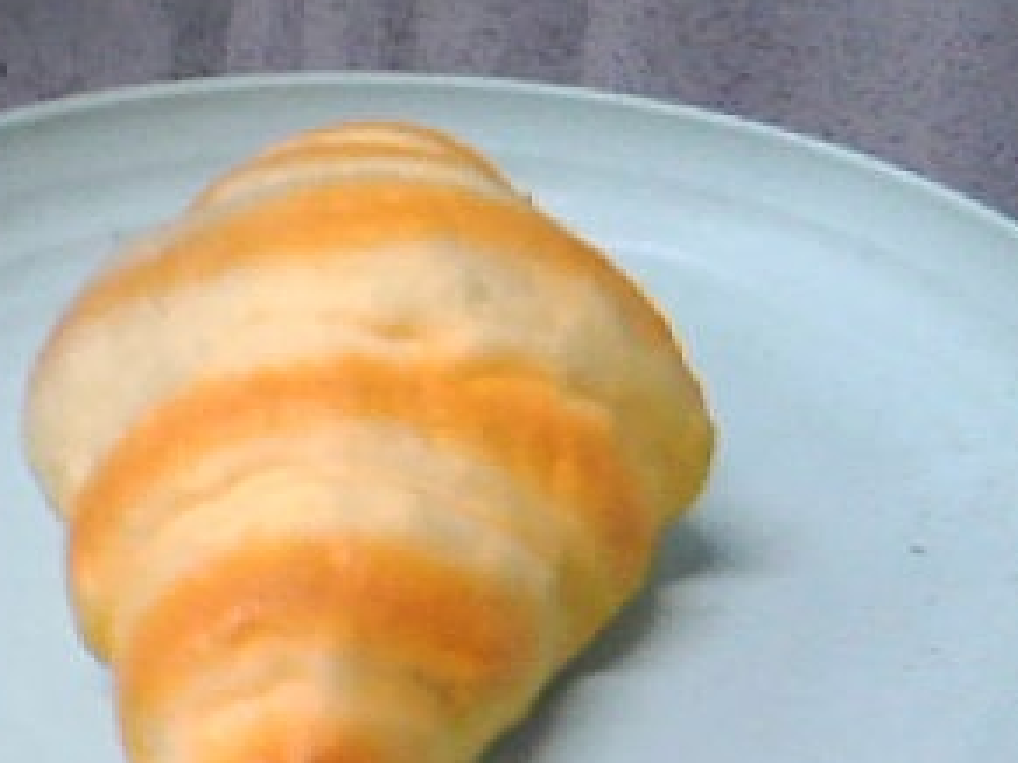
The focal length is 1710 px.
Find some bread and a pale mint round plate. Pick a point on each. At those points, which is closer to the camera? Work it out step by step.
Bread: at (372, 435), depth ≈ 18.4 cm
Pale mint round plate: at (953, 589), depth ≈ 22.2 cm
Comparison: 18.4 < 22.2
Closer to the camera: bread
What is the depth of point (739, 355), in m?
0.269
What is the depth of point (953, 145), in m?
0.350
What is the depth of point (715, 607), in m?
0.222
